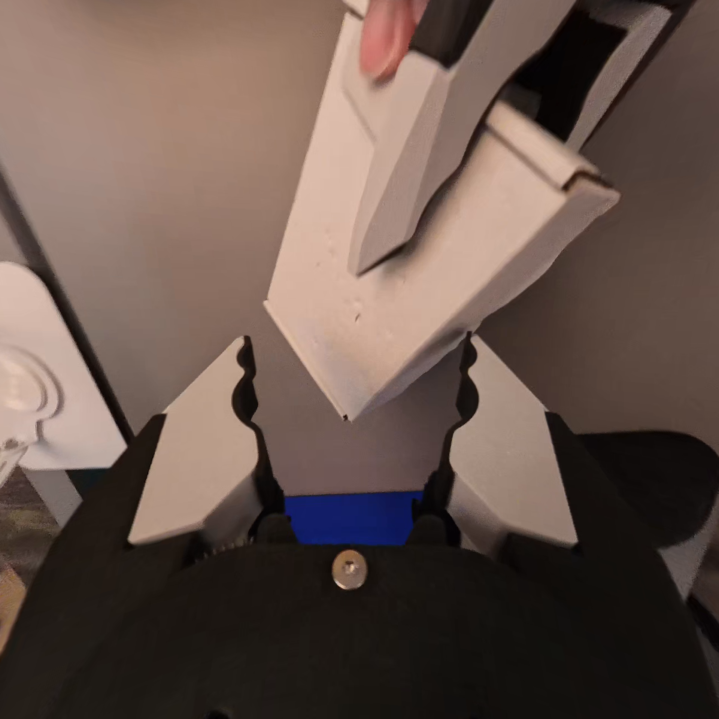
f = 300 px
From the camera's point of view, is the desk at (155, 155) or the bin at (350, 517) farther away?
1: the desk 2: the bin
2
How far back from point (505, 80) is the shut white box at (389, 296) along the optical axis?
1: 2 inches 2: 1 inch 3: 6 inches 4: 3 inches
1
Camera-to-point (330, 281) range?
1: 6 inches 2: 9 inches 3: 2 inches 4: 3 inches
1
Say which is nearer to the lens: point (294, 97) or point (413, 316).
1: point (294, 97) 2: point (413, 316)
2
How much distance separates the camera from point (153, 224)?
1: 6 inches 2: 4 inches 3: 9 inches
3
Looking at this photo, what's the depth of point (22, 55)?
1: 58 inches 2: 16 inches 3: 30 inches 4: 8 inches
4
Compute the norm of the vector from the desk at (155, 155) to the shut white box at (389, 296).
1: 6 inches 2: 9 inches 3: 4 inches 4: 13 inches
2
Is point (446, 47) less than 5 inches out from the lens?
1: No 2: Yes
2
